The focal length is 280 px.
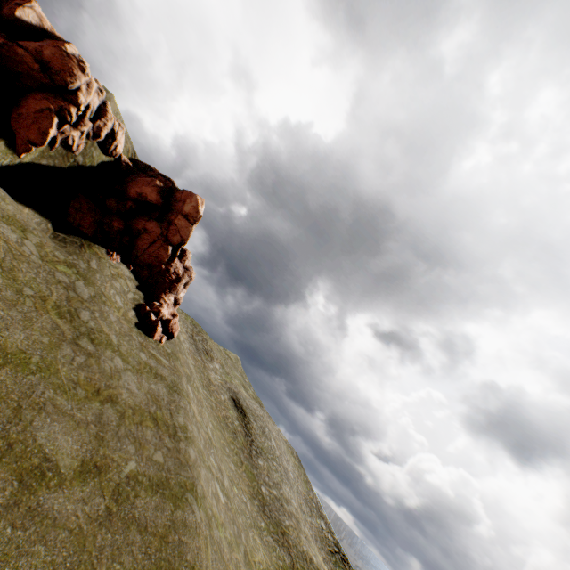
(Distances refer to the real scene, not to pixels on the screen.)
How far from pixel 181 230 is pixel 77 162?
7.76m

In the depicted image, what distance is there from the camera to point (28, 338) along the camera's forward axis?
11.0m

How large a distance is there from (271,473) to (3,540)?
3059cm

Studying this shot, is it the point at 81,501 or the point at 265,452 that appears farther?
the point at 265,452

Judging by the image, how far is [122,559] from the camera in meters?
9.16

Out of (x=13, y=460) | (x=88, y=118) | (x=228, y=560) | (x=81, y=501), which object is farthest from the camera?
(x=88, y=118)

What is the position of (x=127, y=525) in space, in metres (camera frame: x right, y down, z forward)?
(-5.52, 8.43, 10.01)

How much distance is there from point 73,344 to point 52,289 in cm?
297

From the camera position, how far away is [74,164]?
1858 centimetres

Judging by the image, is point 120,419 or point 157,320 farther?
point 157,320

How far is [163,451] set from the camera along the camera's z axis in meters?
13.6

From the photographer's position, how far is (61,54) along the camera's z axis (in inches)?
616

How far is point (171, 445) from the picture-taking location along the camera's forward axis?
46.9 feet

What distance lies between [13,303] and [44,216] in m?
7.21

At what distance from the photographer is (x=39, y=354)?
11.1 m

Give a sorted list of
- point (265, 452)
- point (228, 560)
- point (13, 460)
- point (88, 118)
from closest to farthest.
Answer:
point (13, 460) → point (228, 560) → point (88, 118) → point (265, 452)

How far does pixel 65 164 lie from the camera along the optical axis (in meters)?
17.9

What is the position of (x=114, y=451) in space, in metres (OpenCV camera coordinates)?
(-6.85, 6.67, 11.45)

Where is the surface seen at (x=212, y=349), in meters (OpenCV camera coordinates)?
(-12.43, 11.06, 48.81)

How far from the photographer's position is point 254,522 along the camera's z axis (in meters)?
23.3

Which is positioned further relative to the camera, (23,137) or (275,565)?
(275,565)

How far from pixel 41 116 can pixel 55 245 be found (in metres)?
6.94

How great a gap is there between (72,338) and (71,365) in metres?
1.40
